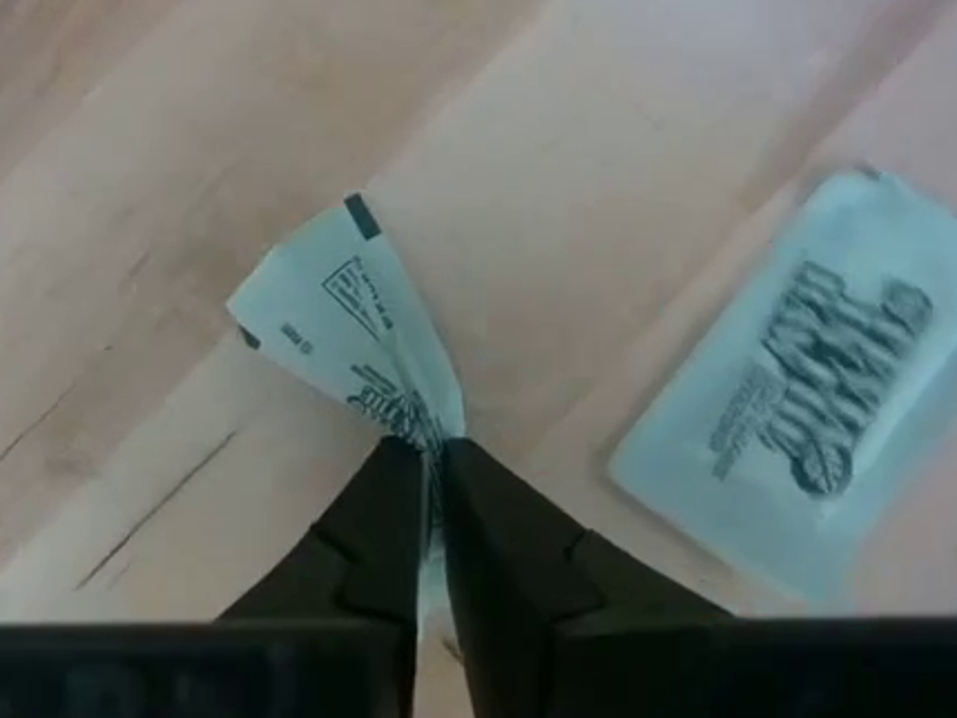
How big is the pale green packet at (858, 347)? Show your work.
Actual size ≈ 5.6 cm
Opposite edges: (711, 549), (954, 216)
Size in the image = √((954 - 711)² + (549 - 216)²) = 412 px
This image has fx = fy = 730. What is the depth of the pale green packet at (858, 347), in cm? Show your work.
Depth = focal length · actual size / size in the image = 730 · 5.6 / 412 = 9.9 cm
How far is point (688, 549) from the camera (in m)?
0.10
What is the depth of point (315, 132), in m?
0.10
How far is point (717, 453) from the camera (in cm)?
9.9
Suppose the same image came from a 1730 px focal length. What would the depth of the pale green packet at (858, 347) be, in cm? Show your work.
Depth = focal length · actual size / size in the image = 1730 · 5.6 / 412 = 23.5 cm
